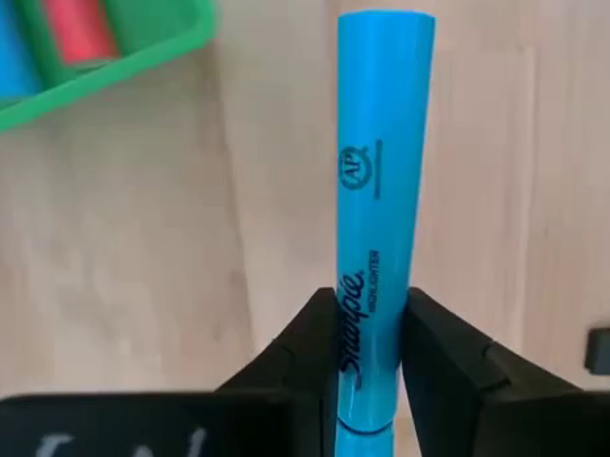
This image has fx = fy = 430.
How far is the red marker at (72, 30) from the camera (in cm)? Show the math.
Real size ≈ 2.0 cm
Edge pixels: (54, 37), (107, 19)
Size in pixels = sqrt((107 - 54)^2 + (37 - 19)^2) = 56 px
Depth = focal length * real size / size in pixels = 430 * 2.0 / 56 = 15.4 cm
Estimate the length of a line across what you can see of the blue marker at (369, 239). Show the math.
Real size ≈ 1.6 cm
Edge pixels: (338, 239), (413, 241)
Size in pixels = sqrt((413 - 338)^2 + (241 - 239)^2) = 75 px
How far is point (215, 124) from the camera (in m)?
0.181
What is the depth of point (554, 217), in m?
0.216
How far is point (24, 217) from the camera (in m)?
0.179
